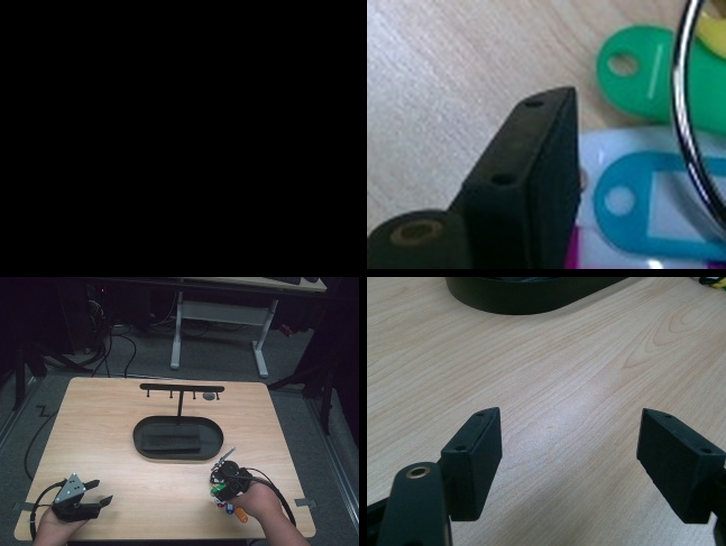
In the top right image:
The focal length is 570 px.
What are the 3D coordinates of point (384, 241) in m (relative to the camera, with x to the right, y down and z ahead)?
(-0.018, 0.012, 0.071)

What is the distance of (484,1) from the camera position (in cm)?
13.1

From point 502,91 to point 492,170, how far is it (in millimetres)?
59

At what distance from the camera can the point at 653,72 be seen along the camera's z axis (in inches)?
4.76

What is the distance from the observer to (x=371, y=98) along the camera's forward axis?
13.8cm

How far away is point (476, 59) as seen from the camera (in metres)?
0.133

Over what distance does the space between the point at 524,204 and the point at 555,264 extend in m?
0.016

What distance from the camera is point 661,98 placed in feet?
0.395

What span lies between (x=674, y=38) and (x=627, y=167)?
3.0 centimetres

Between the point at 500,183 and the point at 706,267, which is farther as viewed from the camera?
the point at 706,267

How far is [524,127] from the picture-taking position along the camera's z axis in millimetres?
87

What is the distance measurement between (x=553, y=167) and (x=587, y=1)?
5.5cm

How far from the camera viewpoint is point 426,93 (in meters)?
0.136

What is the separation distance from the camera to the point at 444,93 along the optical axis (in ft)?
0.444

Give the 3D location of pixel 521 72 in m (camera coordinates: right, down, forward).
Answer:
(-0.005, -0.014, 0.132)

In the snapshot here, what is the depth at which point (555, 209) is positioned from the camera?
0.283 ft

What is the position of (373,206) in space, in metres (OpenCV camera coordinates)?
(-0.038, 0.016, 0.141)

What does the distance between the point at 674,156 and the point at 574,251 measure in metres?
0.030

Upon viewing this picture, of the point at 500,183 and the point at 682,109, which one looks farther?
the point at 682,109

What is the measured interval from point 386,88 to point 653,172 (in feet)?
0.206

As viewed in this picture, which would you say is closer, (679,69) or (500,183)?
(500,183)
